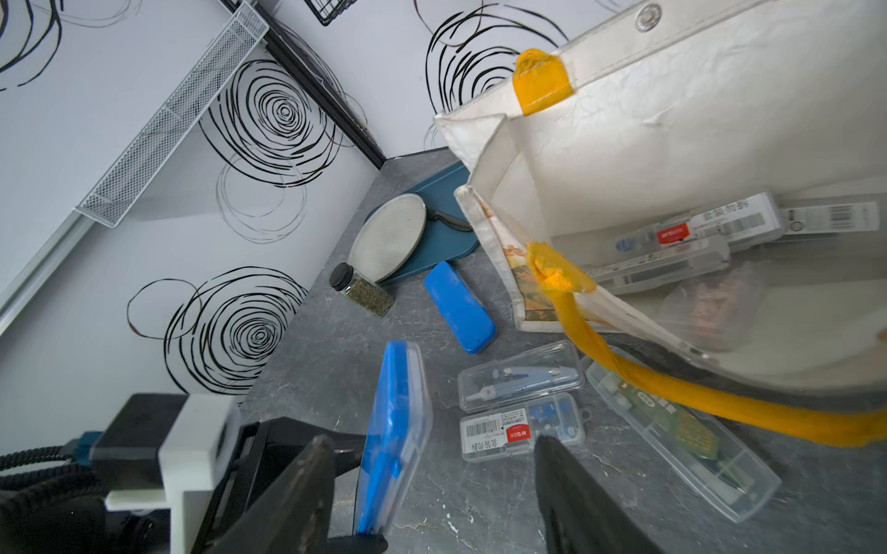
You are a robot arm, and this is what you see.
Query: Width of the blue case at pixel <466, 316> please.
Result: Close to 0.052 meters.
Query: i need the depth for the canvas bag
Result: I'd estimate 0.200 meters.
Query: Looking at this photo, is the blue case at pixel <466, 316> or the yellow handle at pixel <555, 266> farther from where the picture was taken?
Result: Probably the blue case.
